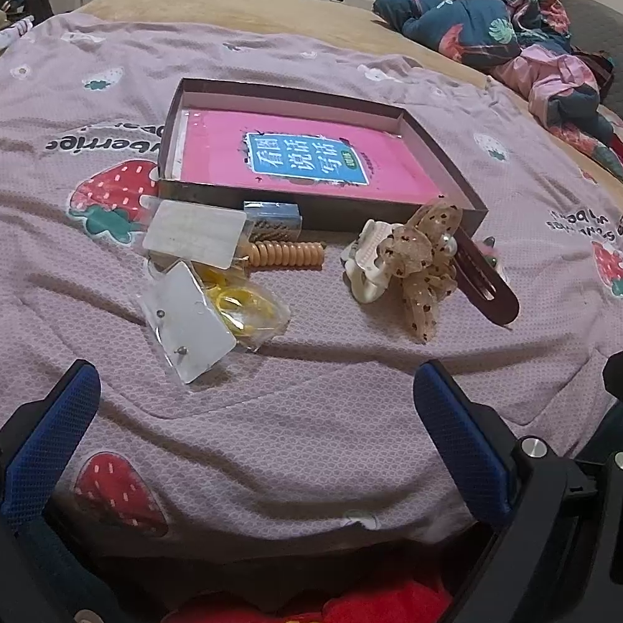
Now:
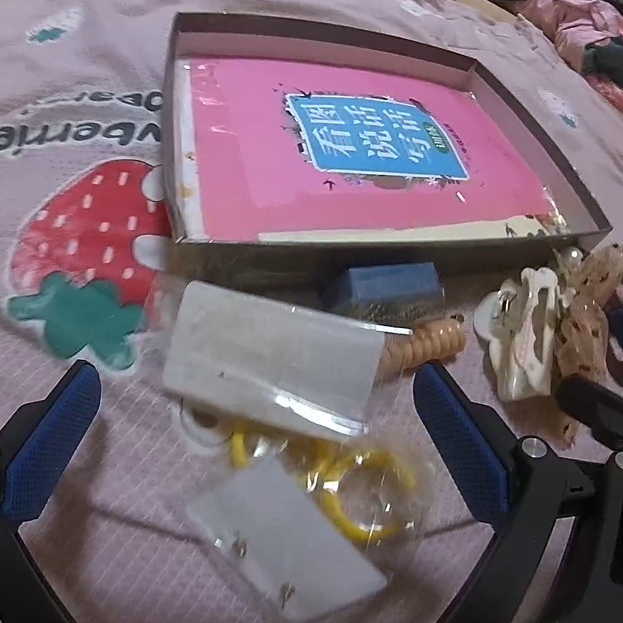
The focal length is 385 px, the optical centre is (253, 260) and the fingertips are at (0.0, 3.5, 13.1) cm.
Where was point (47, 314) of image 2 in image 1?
[89, 217]
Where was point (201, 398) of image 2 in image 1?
[159, 251]
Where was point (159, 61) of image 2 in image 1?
[167, 108]
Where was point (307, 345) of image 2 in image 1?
[213, 222]
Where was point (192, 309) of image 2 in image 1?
[162, 211]
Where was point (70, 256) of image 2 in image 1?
[104, 199]
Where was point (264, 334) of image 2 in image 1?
[194, 219]
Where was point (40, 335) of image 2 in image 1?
[83, 224]
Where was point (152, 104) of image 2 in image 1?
[160, 132]
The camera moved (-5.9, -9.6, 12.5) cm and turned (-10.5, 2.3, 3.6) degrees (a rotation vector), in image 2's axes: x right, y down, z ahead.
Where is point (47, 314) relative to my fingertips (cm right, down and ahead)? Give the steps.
In image 1: (89, 217)
Lens distortion: noticeable, but triangulation still works here
Without the rotation = (89, 217) rotated by (10.5, -2.3, -3.6) degrees = (59, 153)
Shift in y = 153 - 314 = -161 px
Pixels from centre = 153 - 260 = -107 px
Depth = (focal length · move down - pixels from centre · move ahead) / shift = (385 · (-9.6) - (-107) · 12.5) / (-161) = (-3696 - (-1337.5)) / (-161) = -2358.5 / (-161) = 14.6 cm
Right of the camera ≈ -8.8 cm
Down from the camera ≈ 2.3 cm
Offset = (right, down, depth) - fingertips = (-8.8, 2.3, 14.6) - (0.0, 3.5, 13.1) = (-8.8, -1.2, 1.5) cm
Would the fingertips close on that exact spot? no
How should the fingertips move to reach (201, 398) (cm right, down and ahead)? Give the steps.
In image 1: (159, 251)
Lens distortion: small
Without the rotation = (159, 251) rotated by (10.5, -2.3, -3.6) degrees = (138, 186)
Shift in y = 186 - 398 = -212 px
Pixels from centre = 186 - 260 = -74 px
Depth = (focal length · move down - pixels from centre · move ahead) / shift = (385 · (-9.6) - (-74) · 12.5) / (-212) = (-3696 - (-925)) / (-212) = -2771 / (-212) = 13.1 cm
Right of the camera ≈ -1.9 cm
Down from the camera ≈ 4.9 cm
Offset = (right, down, depth) - fingertips = (-1.9, 4.9, 13.1) - (0.0, 3.5, 13.1) = (-1.9, 1.4, 0.0) cm
Would the fingertips close on that exact spot? maybe
